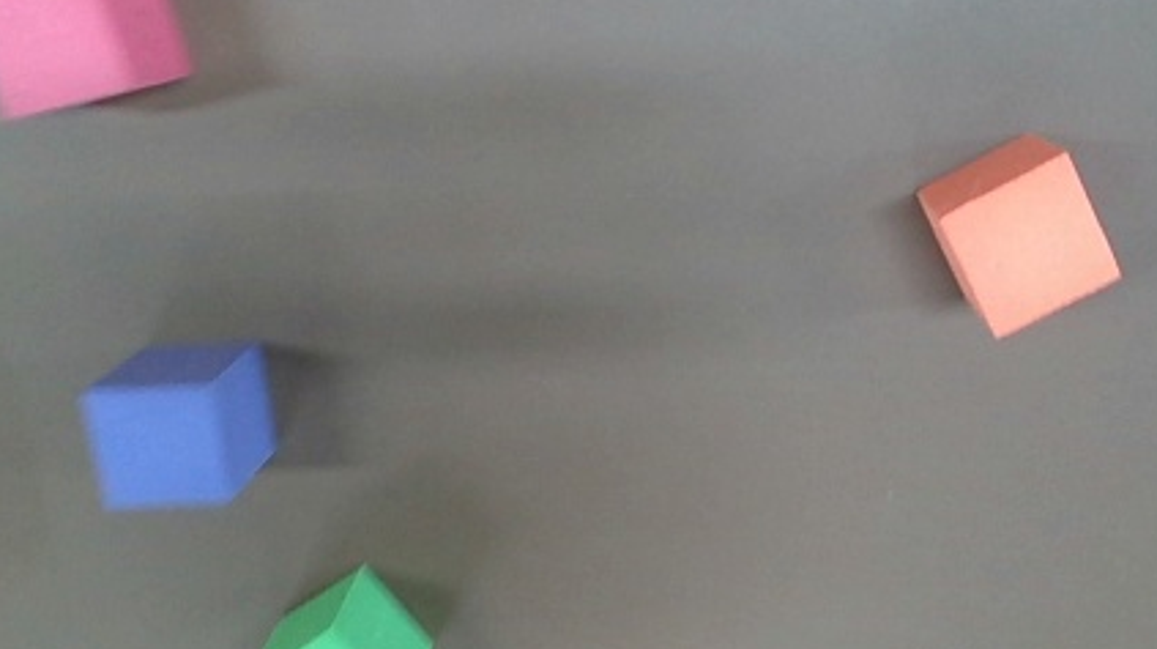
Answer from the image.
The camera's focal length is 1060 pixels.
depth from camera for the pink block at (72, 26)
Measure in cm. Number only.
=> 43.2
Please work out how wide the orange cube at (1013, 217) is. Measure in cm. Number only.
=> 6.3
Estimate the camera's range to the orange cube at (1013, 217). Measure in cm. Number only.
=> 45.0
